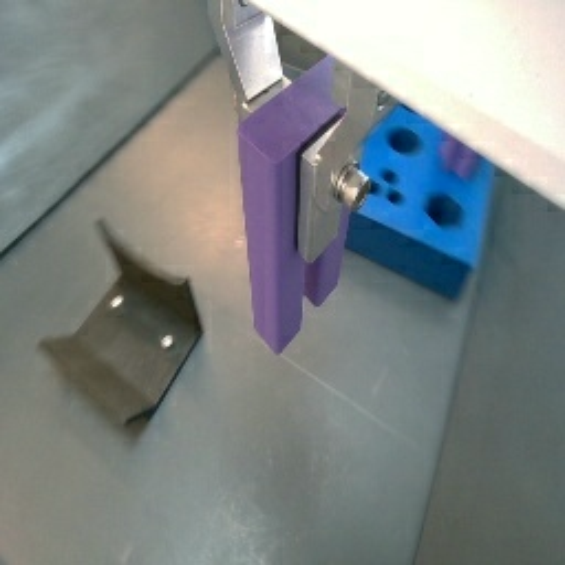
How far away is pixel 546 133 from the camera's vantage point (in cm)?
6.0

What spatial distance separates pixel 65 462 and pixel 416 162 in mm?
452

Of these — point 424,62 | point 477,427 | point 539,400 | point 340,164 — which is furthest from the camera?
point 477,427

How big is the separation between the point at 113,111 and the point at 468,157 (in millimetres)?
499

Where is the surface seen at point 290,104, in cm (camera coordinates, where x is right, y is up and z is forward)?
(0.5, 4.8, 12.4)

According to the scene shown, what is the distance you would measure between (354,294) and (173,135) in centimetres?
34.1

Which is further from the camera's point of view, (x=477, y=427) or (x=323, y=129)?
(x=477, y=427)

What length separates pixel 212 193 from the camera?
478 millimetres

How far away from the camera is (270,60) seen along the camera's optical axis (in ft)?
0.428

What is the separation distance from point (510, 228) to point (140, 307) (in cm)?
43.7

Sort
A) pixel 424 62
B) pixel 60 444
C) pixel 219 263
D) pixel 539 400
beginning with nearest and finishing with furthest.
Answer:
pixel 424 62, pixel 539 400, pixel 60 444, pixel 219 263

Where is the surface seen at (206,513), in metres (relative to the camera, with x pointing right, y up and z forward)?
(-0.061, -0.151, 0.299)

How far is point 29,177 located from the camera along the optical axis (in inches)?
17.95

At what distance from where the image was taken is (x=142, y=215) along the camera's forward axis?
1.515 ft

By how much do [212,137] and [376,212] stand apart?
279 mm

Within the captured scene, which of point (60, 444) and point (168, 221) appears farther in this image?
point (168, 221)

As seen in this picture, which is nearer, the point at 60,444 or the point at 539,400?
the point at 539,400

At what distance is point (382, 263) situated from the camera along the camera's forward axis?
1.350 ft

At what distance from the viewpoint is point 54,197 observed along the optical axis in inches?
18.49

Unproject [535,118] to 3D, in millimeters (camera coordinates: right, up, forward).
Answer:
(46, 22, 61)

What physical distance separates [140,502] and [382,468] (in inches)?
8.62

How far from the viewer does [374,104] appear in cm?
10.2

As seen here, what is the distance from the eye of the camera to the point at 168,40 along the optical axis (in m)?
0.592
